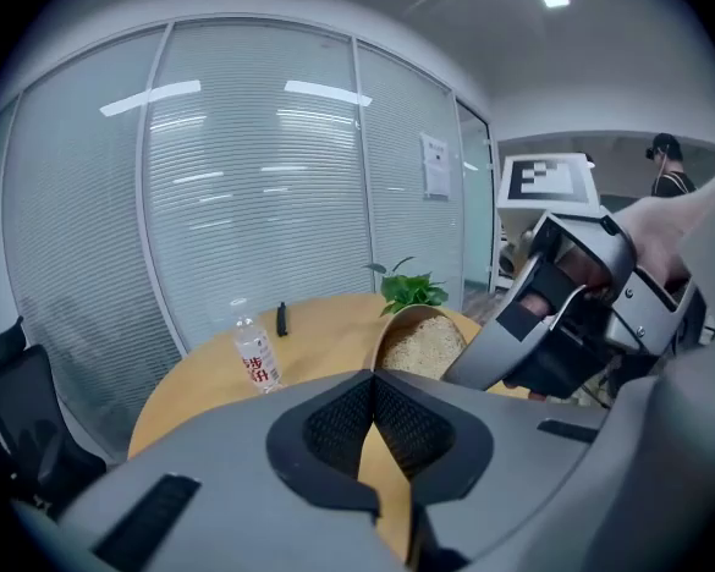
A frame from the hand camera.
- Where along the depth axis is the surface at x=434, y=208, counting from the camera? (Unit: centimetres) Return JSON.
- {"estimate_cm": 127.6}
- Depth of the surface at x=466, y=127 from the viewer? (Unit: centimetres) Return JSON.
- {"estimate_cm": 147.7}
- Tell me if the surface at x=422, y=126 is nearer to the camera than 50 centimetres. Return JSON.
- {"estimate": false}
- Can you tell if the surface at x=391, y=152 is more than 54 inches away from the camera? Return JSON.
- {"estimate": false}
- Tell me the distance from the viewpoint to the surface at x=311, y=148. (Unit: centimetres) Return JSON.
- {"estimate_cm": 77.7}
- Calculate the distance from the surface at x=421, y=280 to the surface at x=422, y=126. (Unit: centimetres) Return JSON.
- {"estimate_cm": 137.9}
